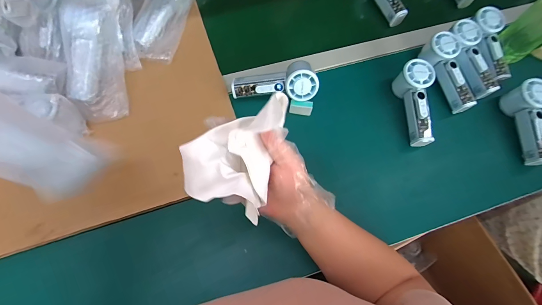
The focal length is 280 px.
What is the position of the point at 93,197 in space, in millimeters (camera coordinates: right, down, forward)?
(-285, 73, 453)

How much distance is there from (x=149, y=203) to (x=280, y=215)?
0.781 ft

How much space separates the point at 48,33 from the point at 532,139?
0.861m

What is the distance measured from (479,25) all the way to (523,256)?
608 millimetres

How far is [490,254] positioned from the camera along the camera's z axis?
2.599 feet

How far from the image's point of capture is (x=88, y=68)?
0.475m

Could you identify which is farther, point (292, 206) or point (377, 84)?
point (377, 84)

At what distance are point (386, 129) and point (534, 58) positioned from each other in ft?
1.164

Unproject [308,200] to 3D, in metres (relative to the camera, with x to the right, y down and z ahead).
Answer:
(0.043, 0.055, 0.315)

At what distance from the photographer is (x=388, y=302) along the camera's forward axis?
0.334m

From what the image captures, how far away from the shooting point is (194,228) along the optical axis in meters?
0.624

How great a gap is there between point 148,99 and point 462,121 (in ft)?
2.060

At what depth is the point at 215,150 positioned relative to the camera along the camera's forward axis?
0.282 m

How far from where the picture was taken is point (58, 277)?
46.3 cm

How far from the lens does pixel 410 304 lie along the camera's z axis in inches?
12.43

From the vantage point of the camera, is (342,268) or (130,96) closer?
(342,268)

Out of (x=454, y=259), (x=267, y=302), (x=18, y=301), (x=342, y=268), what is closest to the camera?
(x=267, y=302)

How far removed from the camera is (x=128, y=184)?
0.458m

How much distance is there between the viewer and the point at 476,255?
33.11 inches

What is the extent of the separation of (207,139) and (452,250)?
38.57 inches

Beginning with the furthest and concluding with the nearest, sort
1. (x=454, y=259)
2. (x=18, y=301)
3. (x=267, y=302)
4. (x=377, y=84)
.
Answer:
1. (x=454, y=259)
2. (x=377, y=84)
3. (x=18, y=301)
4. (x=267, y=302)

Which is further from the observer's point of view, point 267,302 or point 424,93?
point 424,93

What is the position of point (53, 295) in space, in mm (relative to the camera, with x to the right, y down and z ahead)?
(-348, 229, 447)
